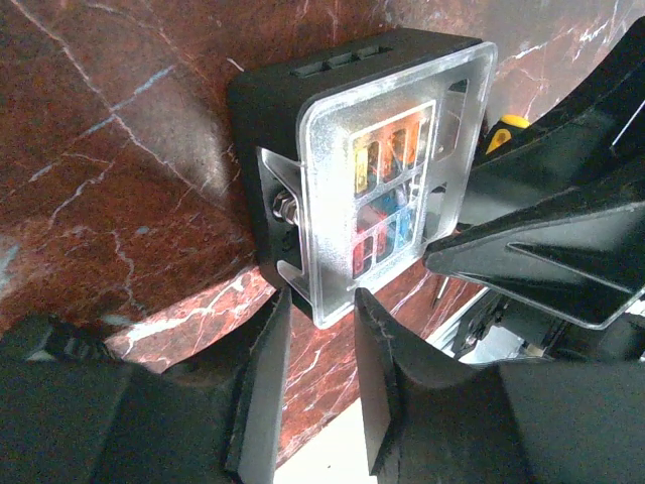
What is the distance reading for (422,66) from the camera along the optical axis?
116mm

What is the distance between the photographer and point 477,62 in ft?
0.43

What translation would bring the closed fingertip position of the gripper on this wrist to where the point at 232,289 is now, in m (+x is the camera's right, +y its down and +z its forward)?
(-0.029, 0.000, 0.004)

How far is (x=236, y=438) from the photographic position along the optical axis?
64 mm

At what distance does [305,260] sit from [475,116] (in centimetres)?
8.5

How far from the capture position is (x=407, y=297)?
0.28m

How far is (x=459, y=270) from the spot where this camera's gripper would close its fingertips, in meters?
0.07

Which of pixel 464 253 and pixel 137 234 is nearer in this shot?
pixel 137 234

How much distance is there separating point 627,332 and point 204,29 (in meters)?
0.47

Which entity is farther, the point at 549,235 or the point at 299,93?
the point at 549,235

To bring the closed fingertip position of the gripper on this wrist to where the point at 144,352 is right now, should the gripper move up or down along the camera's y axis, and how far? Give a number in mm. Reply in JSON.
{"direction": "down", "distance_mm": 20}

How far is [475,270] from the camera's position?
16.6cm

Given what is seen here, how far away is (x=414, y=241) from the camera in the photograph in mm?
165

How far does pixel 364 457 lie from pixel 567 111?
1.104ft

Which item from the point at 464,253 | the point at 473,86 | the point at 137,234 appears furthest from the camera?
the point at 464,253

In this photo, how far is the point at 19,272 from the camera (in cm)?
9.8

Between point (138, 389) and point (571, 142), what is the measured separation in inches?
7.50

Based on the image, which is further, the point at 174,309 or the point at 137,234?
the point at 174,309

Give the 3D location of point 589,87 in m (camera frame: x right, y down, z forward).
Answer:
(0.113, -0.066, 0.166)

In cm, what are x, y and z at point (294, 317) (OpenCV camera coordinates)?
(-1.4, 3.6, 19.3)

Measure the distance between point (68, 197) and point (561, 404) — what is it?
0.359 feet

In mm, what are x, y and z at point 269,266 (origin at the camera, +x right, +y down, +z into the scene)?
(-20, 9, 148)

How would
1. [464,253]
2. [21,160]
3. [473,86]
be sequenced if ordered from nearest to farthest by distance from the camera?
[21,160] < [473,86] < [464,253]

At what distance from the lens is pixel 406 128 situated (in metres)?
0.12

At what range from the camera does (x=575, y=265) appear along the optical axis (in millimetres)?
153

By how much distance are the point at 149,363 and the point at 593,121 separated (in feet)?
0.66

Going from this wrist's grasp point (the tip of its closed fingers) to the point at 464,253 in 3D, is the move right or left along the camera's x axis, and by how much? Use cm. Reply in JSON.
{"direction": "right", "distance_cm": 6.4}
